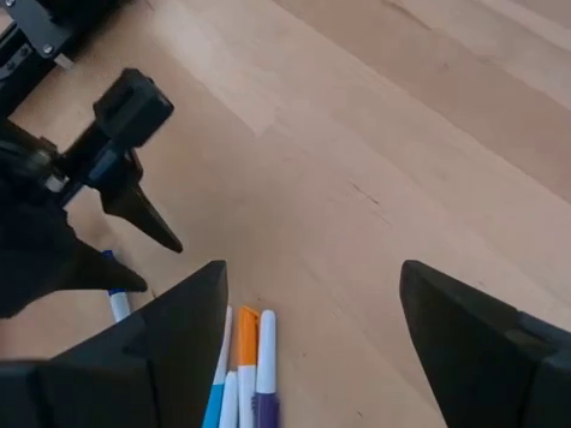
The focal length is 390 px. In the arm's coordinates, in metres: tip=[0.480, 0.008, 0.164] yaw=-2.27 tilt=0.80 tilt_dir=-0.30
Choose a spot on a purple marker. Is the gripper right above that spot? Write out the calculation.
Purple marker: pixel (267, 402)
Going straight down, the gripper lands at: (389, 327)
Error right in the image ~ -0.076 m
Error up in the image ~ -0.043 m
Image right, in the arm's axes = (cos(yaw), sin(yaw)) = (cos(-2.27), sin(-2.27)) = (-0.644, -0.765)
Image up, in the arm's axes = (-sin(yaw), cos(yaw)) = (0.765, -0.644)
Move = error right * image right + error up * image up = -0.076 * (-0.644, -0.765) + (-0.043) * (0.765, -0.644) = (0.016, 0.086) m
New position = tip + move = (0.480, 0.008) + (0.016, 0.086) = (0.496, 0.094) m
Length of the move = sqrt(0.016**2 + 0.086**2) = 0.087 m
Lined up (within 0.02 m)? 0.087 >= 0.02, so no
